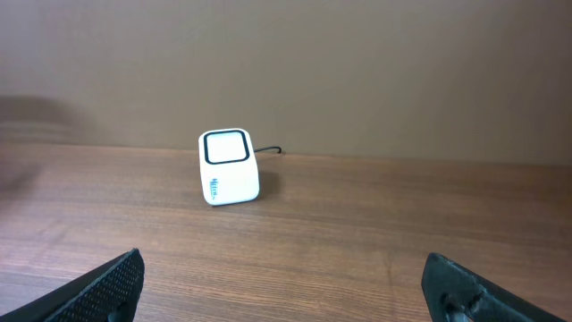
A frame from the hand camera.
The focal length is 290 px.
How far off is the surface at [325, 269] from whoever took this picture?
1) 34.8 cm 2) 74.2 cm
1
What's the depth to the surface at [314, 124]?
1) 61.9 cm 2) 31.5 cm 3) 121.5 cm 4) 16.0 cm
1
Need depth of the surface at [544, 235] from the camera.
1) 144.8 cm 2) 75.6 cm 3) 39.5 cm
3
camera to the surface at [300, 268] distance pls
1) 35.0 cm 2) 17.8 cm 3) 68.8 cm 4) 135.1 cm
1
